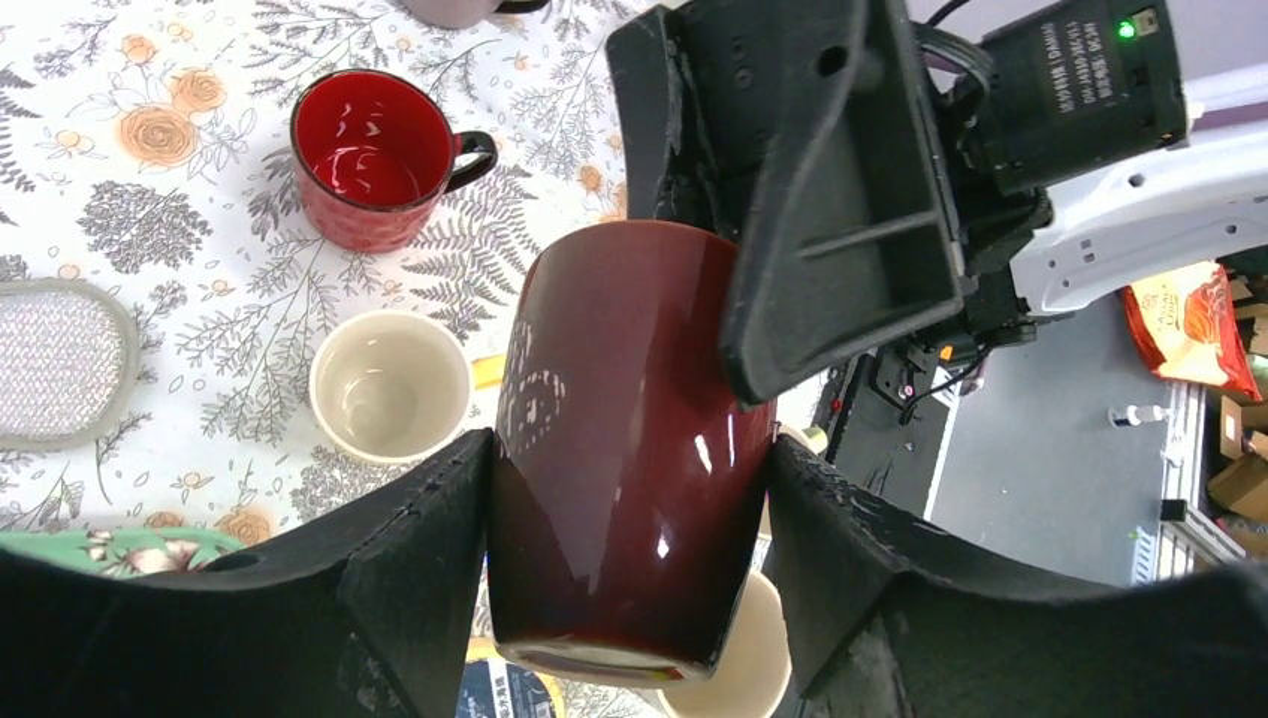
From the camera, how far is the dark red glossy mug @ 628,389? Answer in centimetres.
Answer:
12.0 centimetres
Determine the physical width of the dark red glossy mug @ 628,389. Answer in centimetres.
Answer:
5.4 centimetres
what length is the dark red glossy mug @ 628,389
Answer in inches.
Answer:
3.6 inches
